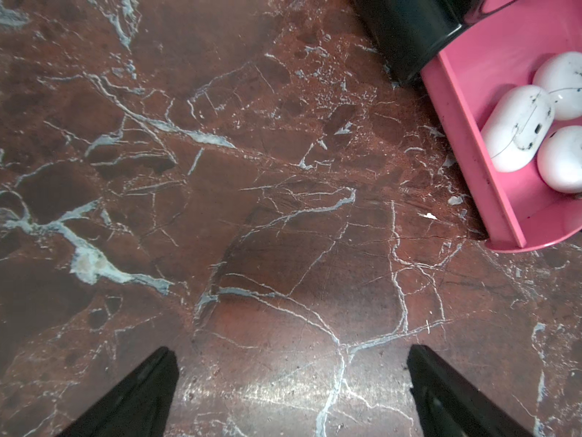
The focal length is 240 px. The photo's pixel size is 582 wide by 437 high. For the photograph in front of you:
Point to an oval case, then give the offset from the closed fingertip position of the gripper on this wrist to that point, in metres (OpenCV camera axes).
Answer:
(517, 129), offset (0.162, -0.110, 0.078)

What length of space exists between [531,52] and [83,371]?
0.410m

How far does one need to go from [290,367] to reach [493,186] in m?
0.180

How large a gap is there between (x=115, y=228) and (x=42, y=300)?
6.0cm

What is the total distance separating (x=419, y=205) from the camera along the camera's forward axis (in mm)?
196

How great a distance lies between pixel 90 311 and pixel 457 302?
26.3cm

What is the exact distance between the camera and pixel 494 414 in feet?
0.201

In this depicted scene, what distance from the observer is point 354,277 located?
0.601 feet

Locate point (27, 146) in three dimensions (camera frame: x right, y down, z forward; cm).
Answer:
(-18.1, -4.6, 16.9)

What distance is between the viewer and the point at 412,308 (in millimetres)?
185

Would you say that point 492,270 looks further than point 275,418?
Yes

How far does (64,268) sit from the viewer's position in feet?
0.534

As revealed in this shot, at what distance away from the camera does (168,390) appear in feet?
0.297

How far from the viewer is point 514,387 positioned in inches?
7.38

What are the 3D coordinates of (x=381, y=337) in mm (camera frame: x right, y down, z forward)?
(67, 82, 180)

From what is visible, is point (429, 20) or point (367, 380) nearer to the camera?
point (429, 20)

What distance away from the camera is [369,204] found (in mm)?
191
